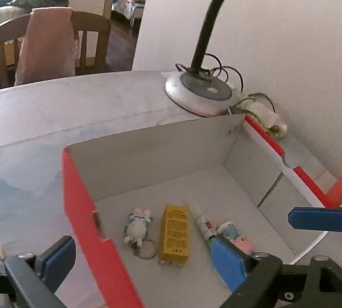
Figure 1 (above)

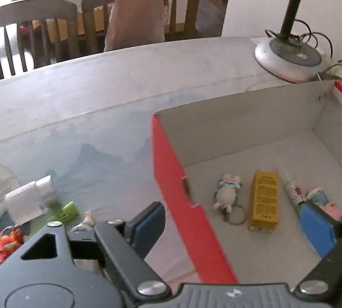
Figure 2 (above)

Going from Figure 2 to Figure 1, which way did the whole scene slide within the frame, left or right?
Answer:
left
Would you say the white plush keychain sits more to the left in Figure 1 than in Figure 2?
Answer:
yes
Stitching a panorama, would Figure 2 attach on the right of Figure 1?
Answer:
no
